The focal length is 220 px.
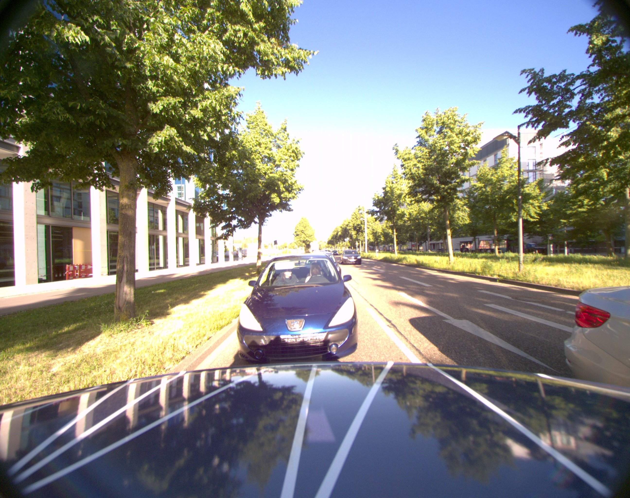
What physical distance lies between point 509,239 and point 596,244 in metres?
13.3

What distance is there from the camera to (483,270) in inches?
401

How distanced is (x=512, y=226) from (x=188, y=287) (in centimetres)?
4215

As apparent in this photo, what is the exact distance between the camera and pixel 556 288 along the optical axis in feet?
23.2

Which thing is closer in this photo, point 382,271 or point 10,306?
point 10,306

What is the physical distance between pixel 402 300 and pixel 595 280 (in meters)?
6.92

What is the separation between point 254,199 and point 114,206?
772 cm

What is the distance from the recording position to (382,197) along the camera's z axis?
85.3ft

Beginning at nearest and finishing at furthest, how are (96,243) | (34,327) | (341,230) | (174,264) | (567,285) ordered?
1. (34,327)
2. (567,285)
3. (96,243)
4. (174,264)
5. (341,230)

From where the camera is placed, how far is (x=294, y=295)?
365cm

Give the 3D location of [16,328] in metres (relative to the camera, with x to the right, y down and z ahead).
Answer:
(-6.97, 1.79, 5.14)

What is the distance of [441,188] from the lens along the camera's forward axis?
13438 mm

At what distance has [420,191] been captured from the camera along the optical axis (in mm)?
15380

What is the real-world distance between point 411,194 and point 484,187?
14.9 meters

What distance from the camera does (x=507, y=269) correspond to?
11229 mm

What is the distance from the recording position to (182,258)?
2970cm

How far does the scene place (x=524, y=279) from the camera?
27.7 feet

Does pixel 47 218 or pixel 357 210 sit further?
pixel 357 210

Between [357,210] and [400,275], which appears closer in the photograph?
[400,275]

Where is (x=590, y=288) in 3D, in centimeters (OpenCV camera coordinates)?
(788, 104, 635)

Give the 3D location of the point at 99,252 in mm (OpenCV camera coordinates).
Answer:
(-14452, 79, 14720)

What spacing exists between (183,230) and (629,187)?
4166 centimetres

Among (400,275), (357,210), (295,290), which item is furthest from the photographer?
(357,210)
